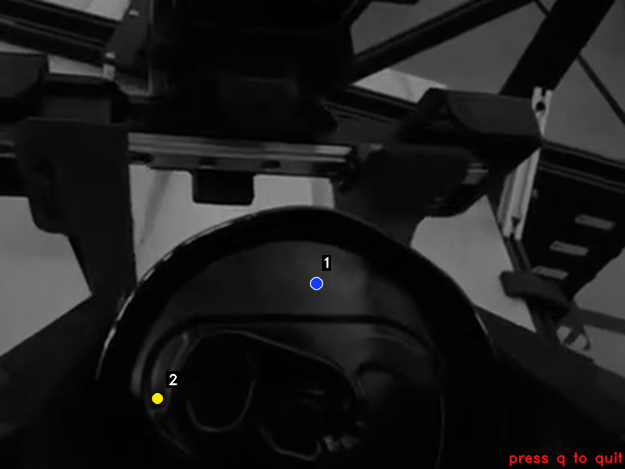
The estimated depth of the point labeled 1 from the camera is 3.2 inches.
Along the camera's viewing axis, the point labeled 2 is 2.9 inches out.
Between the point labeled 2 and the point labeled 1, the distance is 1.0 inches.
